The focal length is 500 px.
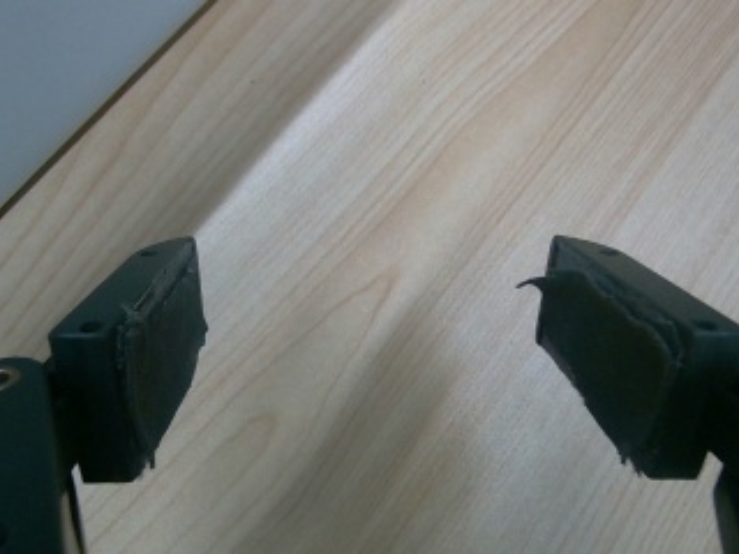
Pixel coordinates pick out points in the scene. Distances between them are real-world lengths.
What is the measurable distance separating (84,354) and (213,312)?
6.5 cm

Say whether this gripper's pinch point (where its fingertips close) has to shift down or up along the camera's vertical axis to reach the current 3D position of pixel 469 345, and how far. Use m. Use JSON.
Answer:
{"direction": "down", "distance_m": 0.023}

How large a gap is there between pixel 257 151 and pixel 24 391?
0.096 meters

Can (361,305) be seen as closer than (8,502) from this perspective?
No

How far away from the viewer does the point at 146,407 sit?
75mm

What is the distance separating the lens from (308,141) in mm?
145

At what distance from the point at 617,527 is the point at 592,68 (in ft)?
0.434

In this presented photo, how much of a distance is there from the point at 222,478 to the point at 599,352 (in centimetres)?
9.1

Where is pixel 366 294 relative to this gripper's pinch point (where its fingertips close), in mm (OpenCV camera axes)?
(1, 9, 29)

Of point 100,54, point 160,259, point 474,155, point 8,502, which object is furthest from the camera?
point 474,155

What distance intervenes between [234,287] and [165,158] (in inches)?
1.71

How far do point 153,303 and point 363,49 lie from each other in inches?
4.40

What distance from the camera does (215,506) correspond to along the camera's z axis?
120 mm

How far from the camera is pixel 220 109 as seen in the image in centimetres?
14.5

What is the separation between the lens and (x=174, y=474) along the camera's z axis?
121mm

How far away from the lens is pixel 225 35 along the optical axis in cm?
15.1

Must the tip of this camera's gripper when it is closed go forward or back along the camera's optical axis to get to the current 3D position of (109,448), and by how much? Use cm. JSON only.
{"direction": "back", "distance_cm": 3.6}

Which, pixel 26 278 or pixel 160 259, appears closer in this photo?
pixel 160 259

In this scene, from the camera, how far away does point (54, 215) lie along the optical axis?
0.132m

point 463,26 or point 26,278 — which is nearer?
point 26,278

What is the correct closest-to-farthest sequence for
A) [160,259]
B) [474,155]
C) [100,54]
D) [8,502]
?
[8,502] → [160,259] → [100,54] → [474,155]

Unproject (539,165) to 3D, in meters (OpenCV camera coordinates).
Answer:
(0.050, -0.033, 0.151)

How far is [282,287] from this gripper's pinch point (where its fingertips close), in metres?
0.035

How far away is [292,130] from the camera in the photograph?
146 millimetres

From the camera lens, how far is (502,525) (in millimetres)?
126

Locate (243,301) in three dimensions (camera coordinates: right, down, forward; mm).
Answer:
(-34, 7, 133)

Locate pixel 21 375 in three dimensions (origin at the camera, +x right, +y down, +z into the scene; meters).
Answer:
(-0.049, 0.014, 0.067)
